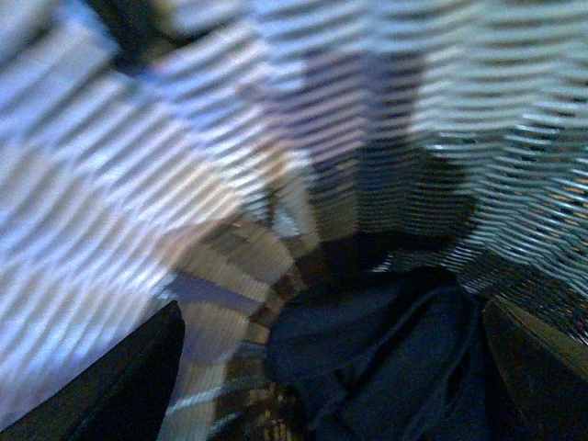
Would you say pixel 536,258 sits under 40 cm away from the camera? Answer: Yes.
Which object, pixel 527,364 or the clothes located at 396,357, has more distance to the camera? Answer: The clothes located at 396,357.
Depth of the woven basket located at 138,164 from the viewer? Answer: ~13.7 cm.
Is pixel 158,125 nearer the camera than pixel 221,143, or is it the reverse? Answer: Pixel 158,125.
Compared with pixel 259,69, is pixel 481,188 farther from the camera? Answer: Yes.
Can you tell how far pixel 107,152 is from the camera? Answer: ~12.5 cm.
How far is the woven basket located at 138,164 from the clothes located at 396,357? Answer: ~25.6 cm.
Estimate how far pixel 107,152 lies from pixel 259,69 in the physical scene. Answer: ~6.0 cm.
